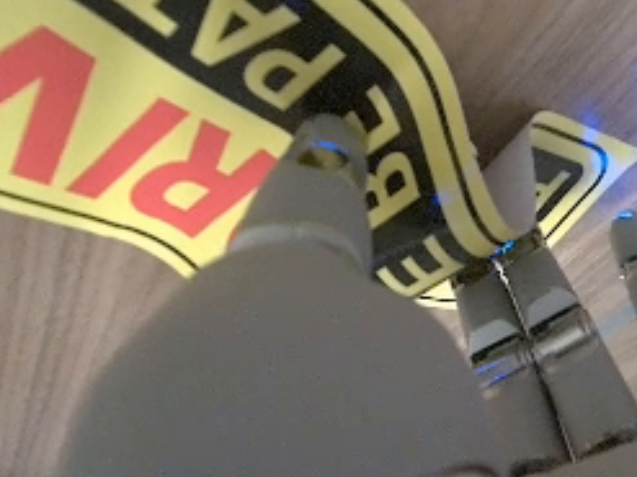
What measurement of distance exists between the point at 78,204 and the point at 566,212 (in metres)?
0.131

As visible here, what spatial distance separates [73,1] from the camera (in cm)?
11.6

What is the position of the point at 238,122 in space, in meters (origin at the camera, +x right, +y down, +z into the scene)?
(-0.015, -0.022, 0.135)

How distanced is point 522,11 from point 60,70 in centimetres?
9.0

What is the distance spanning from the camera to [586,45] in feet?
0.435

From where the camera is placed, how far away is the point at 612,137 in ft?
0.519

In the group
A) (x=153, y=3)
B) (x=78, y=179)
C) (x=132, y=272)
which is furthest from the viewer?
(x=132, y=272)

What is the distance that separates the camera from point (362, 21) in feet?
0.390

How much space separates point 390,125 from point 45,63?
0.061 metres

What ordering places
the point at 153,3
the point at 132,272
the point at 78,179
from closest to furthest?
the point at 153,3
the point at 78,179
the point at 132,272

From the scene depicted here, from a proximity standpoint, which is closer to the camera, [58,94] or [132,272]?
[58,94]

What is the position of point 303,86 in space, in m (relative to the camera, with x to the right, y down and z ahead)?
(-0.002, -0.028, 0.128)

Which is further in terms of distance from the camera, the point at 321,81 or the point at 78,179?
the point at 78,179

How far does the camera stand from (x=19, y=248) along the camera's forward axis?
18.3 centimetres

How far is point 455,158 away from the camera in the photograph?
5.18 inches

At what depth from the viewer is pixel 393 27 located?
0.120 m

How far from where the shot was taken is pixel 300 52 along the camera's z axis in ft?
0.403

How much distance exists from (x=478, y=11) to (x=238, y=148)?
5.9cm

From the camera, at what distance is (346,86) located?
0.127m

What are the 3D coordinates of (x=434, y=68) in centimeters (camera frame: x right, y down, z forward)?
(2.5, -3.3, 12.4)

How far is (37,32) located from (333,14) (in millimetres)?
49

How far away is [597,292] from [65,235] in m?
0.196
